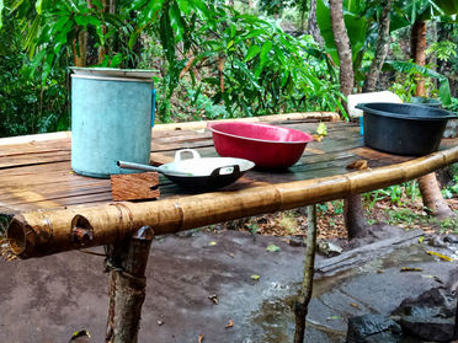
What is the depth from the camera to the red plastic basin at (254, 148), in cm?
175.4
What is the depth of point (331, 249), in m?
4.762
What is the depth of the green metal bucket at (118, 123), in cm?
147.3
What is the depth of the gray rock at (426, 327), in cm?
303.5
